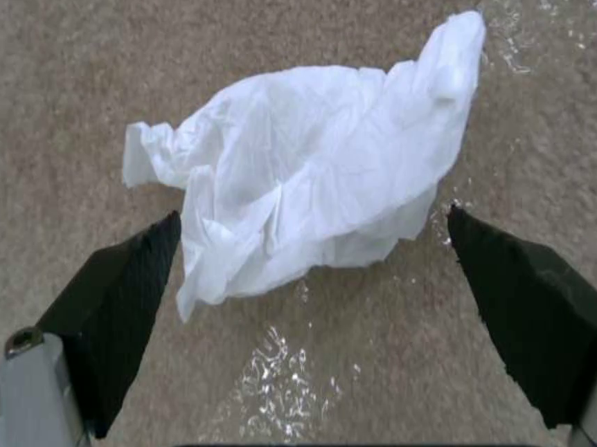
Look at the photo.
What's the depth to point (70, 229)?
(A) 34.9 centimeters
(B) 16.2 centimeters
(B) 16.2 centimeters
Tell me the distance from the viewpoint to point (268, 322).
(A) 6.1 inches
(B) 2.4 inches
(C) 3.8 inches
(A) 6.1 inches
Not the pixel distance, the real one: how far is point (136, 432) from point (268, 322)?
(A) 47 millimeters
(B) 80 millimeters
(B) 80 millimeters
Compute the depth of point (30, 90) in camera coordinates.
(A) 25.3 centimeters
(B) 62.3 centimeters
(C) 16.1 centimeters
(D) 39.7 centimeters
(C) 16.1 centimeters
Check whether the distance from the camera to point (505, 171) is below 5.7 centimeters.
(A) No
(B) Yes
(A) No
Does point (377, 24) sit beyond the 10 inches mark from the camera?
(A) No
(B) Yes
(A) No
